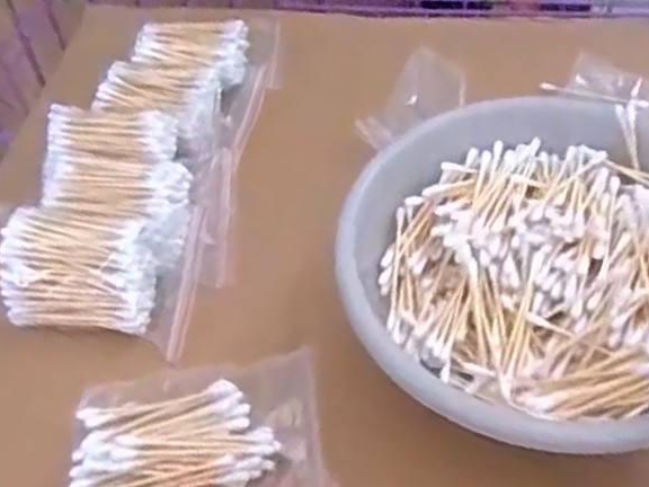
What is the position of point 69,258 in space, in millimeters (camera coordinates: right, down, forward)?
(-127, 7, 382)

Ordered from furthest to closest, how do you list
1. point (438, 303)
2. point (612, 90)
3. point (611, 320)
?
point (612, 90)
point (438, 303)
point (611, 320)

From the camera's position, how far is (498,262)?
1.173ft

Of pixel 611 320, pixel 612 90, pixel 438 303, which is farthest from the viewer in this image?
pixel 612 90

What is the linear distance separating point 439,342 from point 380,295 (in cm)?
3.8

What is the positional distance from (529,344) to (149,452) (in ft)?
0.583

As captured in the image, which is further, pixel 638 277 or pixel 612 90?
pixel 612 90

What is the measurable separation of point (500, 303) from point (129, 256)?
18.3 cm

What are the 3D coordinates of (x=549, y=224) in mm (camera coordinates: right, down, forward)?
(108, -9, 355)

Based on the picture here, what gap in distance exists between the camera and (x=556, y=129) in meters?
0.396

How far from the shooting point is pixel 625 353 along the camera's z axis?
32.1 cm

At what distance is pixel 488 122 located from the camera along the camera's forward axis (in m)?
0.397

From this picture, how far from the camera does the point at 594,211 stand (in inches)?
14.10

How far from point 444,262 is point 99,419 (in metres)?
0.182

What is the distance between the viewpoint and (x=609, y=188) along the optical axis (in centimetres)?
37.1

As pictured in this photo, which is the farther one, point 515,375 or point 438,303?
point 438,303

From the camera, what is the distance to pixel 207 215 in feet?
1.353

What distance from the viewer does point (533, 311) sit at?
1.146ft

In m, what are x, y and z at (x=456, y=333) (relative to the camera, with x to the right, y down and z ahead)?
(0.063, 0.042, 0.353)

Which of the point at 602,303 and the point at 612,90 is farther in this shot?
the point at 612,90

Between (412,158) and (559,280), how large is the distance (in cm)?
9.6

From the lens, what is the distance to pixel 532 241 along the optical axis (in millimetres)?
356

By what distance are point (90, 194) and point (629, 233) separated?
281mm
